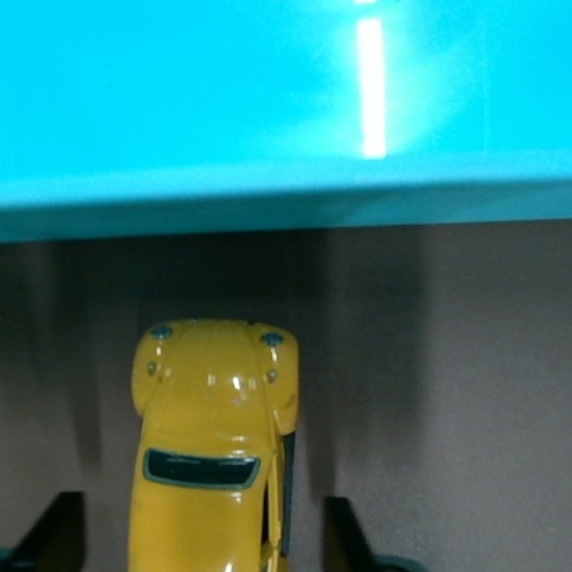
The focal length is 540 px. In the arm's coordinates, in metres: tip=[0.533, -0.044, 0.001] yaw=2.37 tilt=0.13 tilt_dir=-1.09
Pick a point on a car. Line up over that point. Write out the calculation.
Car: at (210, 482)
Where the gripper would land: (203, 537)
Gap right in the image ≈ 0.007 m
Gap up in the image ≈ 0.025 m
Image right, in the arm's axes = (cos(yaw), sin(yaw)) = (cos(2.37), sin(2.37)) = (-0.717, 0.697)
Image up, in the arm's axes = (-sin(yaw), cos(yaw)) = (-0.697, -0.717)
Move = gap right × image right + gap up × image up = 0.007 × (-0.717, 0.697) + 0.025 × (-0.697, -0.717) = (-0.022, -0.013) m
New position = tip + move = (0.533, -0.044) + (-0.022, -0.013) = (0.511, -0.057) m
Length of the move = √((-0.022)² + (-0.013)²) = 0.026 m
Lined up before the move (within 0.02 m)? 0.026 ≥ 0.02, so no
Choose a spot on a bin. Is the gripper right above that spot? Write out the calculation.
Bin: at (206, 120)
Where the gripper would land: (203, 537)
Gap right in the image ≈ 0.002 m
Gap up in the image ≈ 0.127 m
Image right, in the arm's axes = (cos(yaw), sin(yaw)) = (cos(2.37), sin(2.37)) = (-0.717, 0.697)
Image up, in the arm's axes = (-sin(yaw), cos(yaw)) = (-0.697, -0.717)
Move = gap right × image right + gap up × image up = 0.002 × (-0.717, 0.697) + 0.127 × (-0.697, -0.717) = (-0.090, -0.090) m
New position = tip + move = (0.533, -0.044) + (-0.090, -0.090) = (0.443, -0.134) m
Length of the move = √((-0.090)² + (-0.090)²) = 0.127 m
Lined up (within 0.02 m)? 0.127 ≥ 0.02, so no
